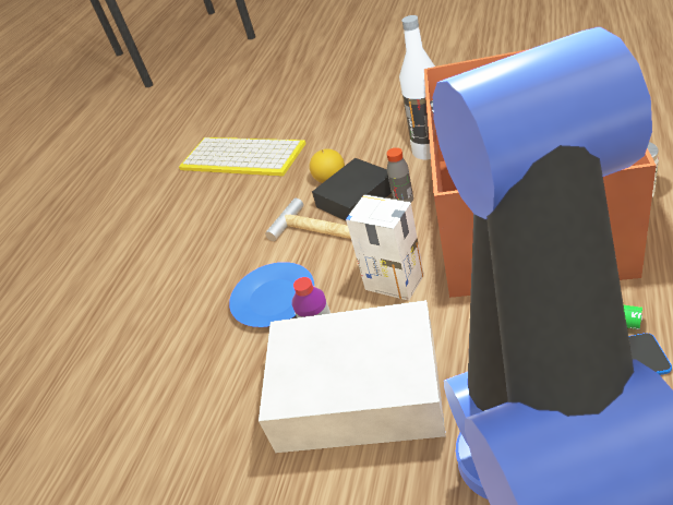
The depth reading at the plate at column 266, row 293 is 1183mm.
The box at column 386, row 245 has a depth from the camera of 1025mm.
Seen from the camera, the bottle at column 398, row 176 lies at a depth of 1241mm.
